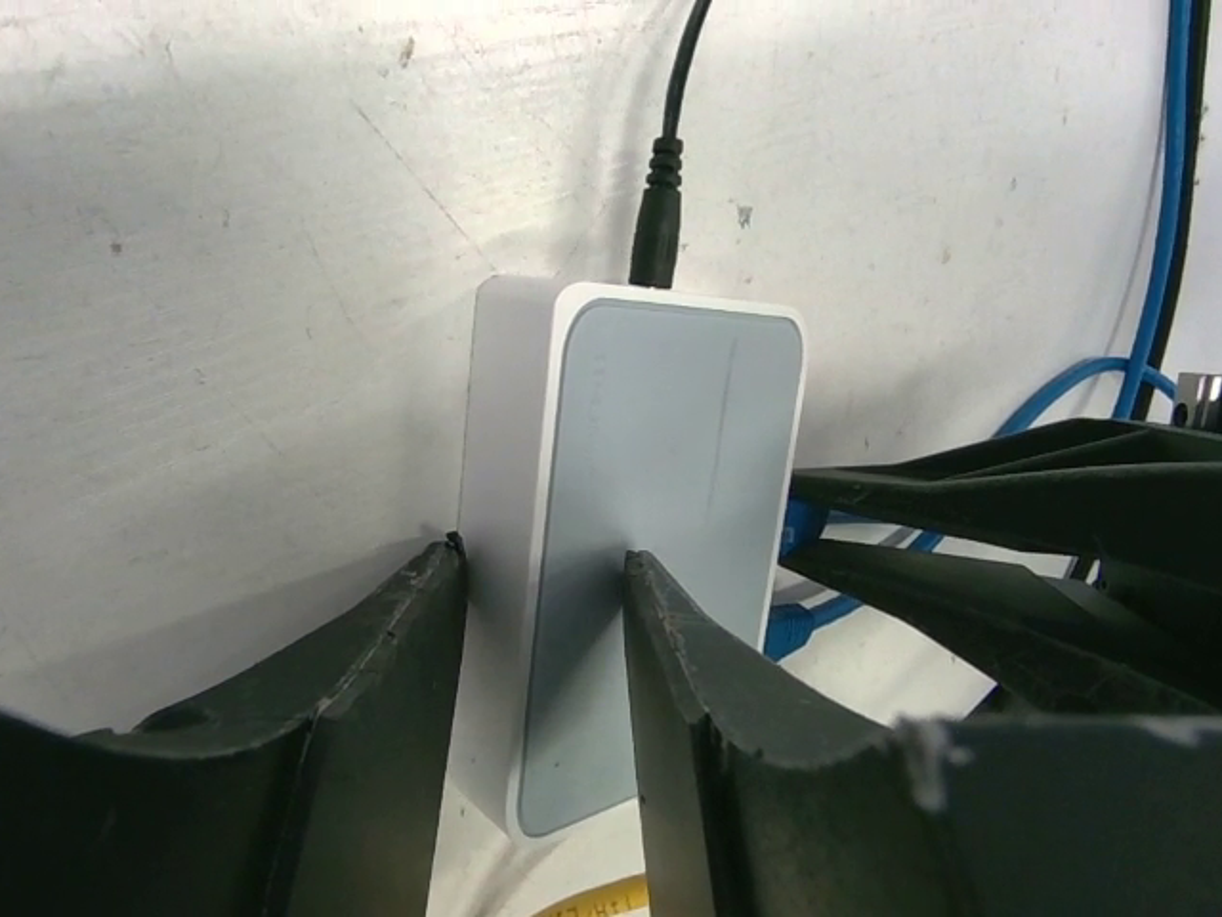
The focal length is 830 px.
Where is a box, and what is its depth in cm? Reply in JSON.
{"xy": [663, 497], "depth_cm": 15.4}
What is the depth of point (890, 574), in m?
0.188
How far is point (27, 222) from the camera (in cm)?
10.0
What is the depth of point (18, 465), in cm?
10.5
